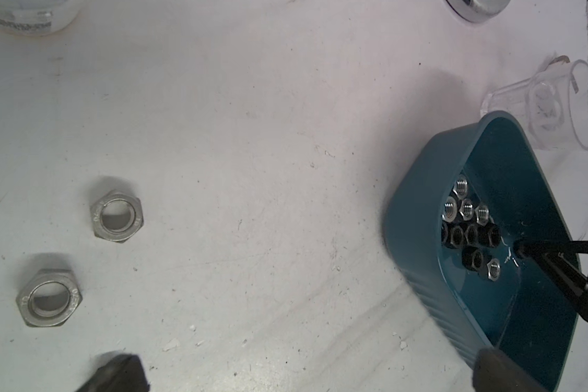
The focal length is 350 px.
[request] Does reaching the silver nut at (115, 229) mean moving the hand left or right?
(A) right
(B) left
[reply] (B)
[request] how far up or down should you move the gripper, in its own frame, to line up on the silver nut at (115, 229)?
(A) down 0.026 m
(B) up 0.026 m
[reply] (A)
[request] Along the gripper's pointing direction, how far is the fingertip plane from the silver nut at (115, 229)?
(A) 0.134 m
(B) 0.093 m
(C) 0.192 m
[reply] (B)
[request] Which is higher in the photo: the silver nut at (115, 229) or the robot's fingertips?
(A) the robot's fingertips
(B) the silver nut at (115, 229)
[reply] (B)
